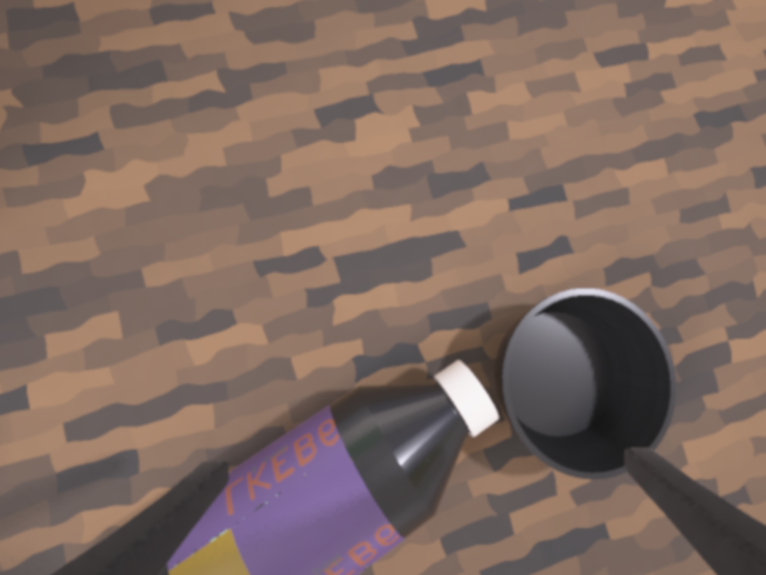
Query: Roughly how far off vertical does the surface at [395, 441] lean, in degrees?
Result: Approximately 55°.
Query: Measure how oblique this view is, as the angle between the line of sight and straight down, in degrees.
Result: Approximately 6°.
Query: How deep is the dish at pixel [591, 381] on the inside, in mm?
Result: Approximately 34 millimetres.
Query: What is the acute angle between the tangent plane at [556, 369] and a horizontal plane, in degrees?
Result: Approximately 0°.
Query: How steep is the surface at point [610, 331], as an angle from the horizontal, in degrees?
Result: Approximately 74°.
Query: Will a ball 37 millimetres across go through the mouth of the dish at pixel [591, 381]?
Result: Yes.
